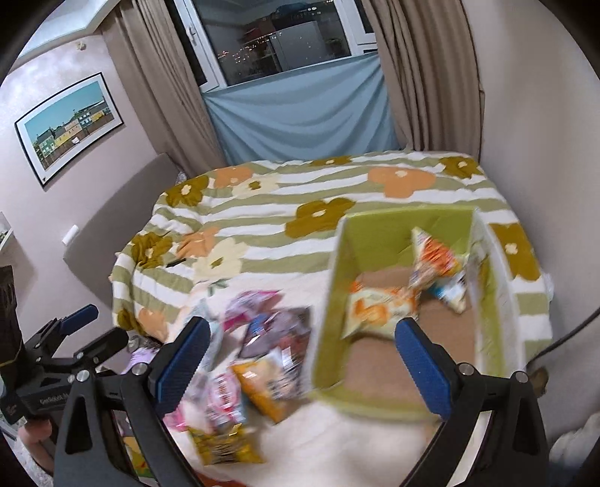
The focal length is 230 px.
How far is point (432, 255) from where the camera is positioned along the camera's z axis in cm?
32.1

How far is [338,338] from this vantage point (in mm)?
310

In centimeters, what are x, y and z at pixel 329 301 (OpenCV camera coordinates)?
(3.6, 5.9, 29.3)

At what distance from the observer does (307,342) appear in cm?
32.5

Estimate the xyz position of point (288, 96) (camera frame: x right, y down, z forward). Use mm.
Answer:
(-78, -1021, 1209)

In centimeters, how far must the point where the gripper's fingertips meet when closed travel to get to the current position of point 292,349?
20.4

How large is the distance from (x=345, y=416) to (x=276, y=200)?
0.929 m

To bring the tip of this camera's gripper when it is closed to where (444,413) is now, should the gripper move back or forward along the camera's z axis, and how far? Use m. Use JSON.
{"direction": "back", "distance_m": 0.075}

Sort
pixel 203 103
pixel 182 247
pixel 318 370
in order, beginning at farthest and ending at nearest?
1. pixel 203 103
2. pixel 182 247
3. pixel 318 370

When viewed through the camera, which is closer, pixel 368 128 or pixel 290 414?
pixel 290 414

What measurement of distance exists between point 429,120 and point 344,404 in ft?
4.703

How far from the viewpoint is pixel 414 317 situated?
32.0 cm

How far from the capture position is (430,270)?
1.020 feet

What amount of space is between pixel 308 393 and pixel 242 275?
0.647m

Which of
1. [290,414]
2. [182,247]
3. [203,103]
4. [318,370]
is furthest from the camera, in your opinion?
[203,103]

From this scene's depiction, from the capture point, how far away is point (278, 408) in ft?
0.920

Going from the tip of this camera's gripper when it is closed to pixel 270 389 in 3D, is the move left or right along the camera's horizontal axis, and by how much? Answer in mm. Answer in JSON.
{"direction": "left", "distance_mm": 43}

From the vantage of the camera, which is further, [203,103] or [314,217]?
[203,103]

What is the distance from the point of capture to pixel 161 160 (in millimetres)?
1372

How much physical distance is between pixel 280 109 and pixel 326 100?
0.308 meters

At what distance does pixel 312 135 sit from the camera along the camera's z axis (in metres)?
1.399

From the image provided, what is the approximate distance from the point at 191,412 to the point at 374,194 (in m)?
0.925

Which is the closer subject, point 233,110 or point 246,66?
point 246,66

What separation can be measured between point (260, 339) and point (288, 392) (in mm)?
99

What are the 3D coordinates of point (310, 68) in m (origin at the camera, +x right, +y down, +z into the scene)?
(0.055, -1.132, 1.044)

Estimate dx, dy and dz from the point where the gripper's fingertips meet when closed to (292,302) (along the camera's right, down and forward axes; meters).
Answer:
(-0.018, 0.056, 0.322)

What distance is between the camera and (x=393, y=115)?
1.058 meters
